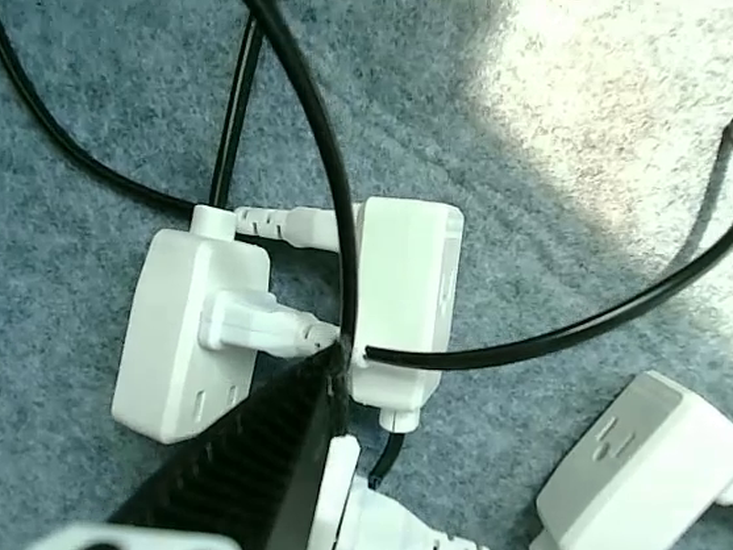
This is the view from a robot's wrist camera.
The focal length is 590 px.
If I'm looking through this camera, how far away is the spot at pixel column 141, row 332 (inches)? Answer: 5.5 in.
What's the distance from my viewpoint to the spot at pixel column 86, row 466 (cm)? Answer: 17.4 cm.
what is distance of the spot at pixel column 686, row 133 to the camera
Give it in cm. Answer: 14.9 cm.
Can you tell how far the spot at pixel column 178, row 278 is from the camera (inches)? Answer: 5.3 in.
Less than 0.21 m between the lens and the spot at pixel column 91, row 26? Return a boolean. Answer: True
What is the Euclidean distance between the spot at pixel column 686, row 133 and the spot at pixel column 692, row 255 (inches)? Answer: 1.2 in.
